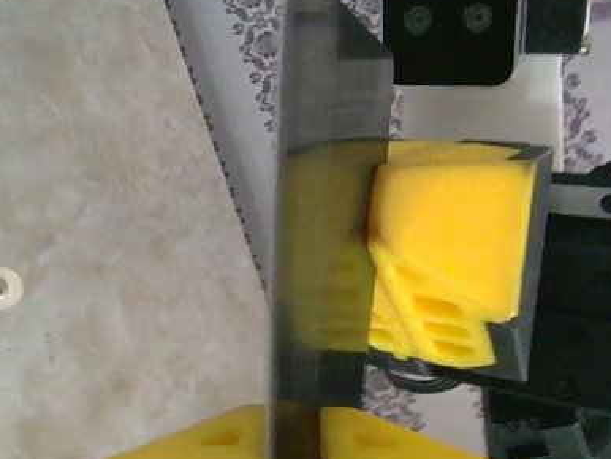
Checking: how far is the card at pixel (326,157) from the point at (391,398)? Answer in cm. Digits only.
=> 70.0
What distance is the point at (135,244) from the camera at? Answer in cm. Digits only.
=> 49.6
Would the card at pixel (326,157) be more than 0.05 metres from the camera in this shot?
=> Yes
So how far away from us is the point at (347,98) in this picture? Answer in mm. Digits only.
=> 92
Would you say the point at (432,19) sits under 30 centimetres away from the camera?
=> Yes
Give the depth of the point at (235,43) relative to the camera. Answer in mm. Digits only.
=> 715
